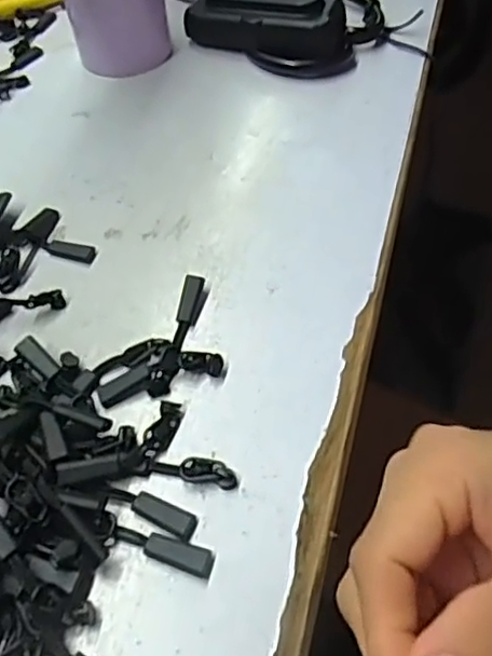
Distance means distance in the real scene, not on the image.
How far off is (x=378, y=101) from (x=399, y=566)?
0.941ft

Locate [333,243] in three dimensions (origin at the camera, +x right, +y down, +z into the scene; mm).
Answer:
(45, -44, 334)

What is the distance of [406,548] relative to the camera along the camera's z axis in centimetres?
19.4

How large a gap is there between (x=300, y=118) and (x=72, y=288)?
0.561 ft

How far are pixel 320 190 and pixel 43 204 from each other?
154mm

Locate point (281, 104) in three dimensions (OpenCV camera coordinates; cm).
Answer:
(2.2, -14.2, 39.4)

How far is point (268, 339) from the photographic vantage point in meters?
0.305

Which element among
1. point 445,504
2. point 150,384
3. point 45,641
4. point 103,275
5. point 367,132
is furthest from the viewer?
point 367,132

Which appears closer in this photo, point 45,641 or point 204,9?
point 45,641

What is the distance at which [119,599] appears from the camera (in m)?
0.257

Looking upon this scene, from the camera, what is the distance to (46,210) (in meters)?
0.351

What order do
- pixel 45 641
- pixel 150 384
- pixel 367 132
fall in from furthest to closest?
pixel 367 132
pixel 150 384
pixel 45 641

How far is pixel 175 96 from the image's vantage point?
402 mm

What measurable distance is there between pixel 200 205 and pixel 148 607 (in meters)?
0.189

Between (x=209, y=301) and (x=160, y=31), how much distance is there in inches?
8.24

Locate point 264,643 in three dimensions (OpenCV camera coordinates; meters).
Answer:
(0.007, 0.102, 0.246)

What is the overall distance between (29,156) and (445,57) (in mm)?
478

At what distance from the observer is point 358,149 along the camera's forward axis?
0.369 metres

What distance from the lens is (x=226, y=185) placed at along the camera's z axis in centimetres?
36.0

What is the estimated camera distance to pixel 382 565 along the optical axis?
0.638 feet

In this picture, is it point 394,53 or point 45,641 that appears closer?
point 45,641

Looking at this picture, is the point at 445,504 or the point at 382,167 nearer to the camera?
the point at 445,504

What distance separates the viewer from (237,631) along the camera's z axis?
24.8 centimetres
